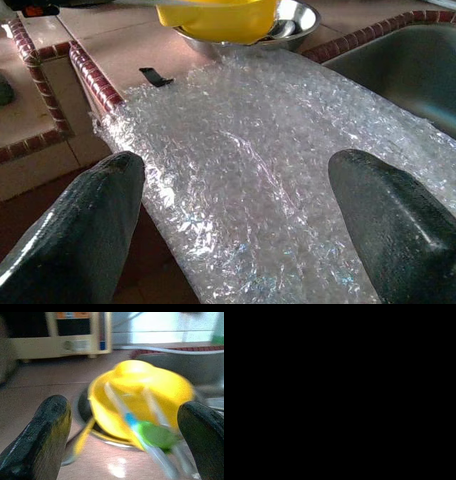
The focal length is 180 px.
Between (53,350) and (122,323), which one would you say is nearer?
(53,350)

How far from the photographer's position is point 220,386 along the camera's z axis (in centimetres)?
61.8

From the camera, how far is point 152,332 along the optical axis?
0.595 m

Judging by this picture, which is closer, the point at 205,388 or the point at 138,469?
the point at 138,469

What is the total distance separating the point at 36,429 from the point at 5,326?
1.120 ft

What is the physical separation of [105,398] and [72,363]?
0.803 ft

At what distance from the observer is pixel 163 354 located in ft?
1.762

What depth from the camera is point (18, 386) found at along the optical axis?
0.333 meters

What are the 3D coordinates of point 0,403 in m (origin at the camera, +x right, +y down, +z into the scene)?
(-0.176, 0.012, 0.285)

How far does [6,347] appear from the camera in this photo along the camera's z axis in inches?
13.28

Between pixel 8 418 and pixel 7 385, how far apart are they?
11.1cm

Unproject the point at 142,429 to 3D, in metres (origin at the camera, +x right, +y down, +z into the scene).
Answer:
(0.024, 0.026, 0.135)

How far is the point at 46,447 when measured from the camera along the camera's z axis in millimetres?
66

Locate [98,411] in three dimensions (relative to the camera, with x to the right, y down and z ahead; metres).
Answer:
(-0.014, 0.015, 0.178)

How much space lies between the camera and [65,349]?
40.1 centimetres

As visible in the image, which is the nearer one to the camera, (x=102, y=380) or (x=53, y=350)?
(x=102, y=380)

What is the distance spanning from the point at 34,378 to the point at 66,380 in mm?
64

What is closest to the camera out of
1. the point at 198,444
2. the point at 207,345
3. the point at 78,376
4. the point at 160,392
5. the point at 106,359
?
the point at 198,444

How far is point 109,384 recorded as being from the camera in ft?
0.776

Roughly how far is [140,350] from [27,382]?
332 millimetres

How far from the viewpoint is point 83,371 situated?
0.394 metres

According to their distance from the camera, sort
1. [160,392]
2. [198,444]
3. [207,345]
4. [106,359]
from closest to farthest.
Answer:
[198,444], [160,392], [106,359], [207,345]
